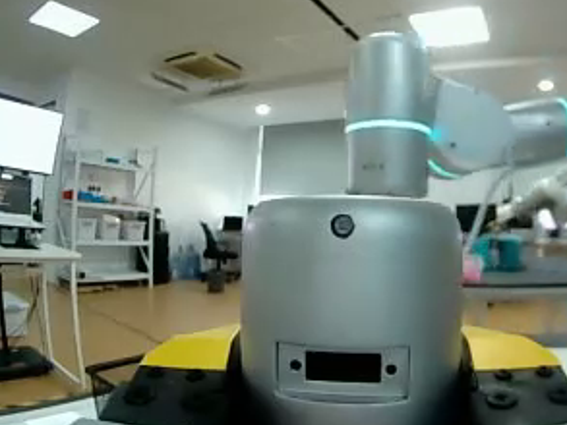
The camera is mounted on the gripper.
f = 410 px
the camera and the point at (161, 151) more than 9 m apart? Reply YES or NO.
NO
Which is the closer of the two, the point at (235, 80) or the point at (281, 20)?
The point at (281, 20)
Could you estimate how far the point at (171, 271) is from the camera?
5.68 m
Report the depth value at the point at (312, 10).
3.01 m
